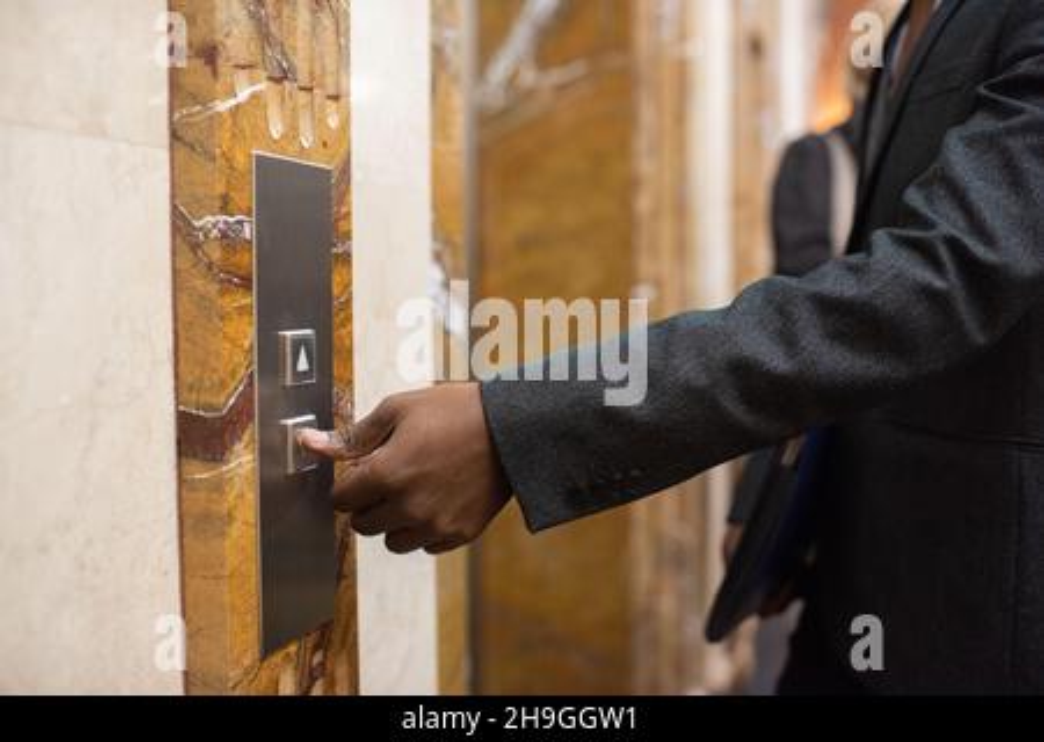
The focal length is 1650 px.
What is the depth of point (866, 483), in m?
1.234
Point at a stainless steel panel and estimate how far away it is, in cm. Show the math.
Location: (277, 399)
Edges: (291, 163), (295, 636)
Size in the image = √((295 - 291)² + (636 - 163)²) = 473 px
Real size ≈ 30.0 cm
Distance = focal length × real size / size in the image = 1650 × 30.0 / 473 = 104.7 cm
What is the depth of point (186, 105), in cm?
97.4
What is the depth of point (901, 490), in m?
1.185
